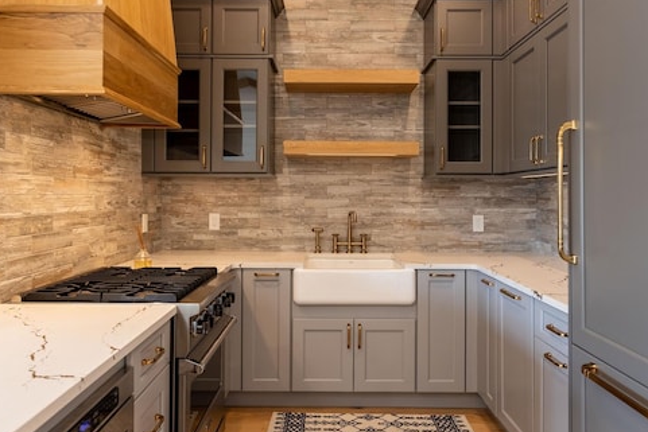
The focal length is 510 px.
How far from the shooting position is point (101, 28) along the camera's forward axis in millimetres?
1685

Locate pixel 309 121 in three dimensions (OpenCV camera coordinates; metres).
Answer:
(-0.10, -0.65, 3.51)

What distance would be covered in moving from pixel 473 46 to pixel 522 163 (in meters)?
0.83

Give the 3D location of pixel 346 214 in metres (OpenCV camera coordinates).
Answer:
(0.16, -0.01, 3.52)

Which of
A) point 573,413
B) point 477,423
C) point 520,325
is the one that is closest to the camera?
point 573,413

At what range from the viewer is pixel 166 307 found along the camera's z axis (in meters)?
1.78

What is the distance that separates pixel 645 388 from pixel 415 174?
252 centimetres

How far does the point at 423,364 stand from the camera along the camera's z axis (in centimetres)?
298

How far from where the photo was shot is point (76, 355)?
1.21m

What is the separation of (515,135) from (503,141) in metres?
0.16

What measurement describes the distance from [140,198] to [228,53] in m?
1.05

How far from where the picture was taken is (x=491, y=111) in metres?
3.12

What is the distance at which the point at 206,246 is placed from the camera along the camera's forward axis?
3.51 meters

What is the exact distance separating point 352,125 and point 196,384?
209 cm

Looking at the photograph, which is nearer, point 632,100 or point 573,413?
point 632,100

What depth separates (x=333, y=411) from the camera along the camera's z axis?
3.01 m

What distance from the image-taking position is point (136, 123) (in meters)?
2.59

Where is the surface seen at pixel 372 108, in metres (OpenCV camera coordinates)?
(0.34, -0.75, 3.51)

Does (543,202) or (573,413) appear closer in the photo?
(573,413)

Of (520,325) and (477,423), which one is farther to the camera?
(477,423)

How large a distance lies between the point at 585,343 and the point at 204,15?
2.74 m

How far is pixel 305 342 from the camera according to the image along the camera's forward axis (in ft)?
9.78

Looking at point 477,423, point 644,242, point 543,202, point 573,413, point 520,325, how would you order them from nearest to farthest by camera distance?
point 644,242, point 573,413, point 520,325, point 477,423, point 543,202
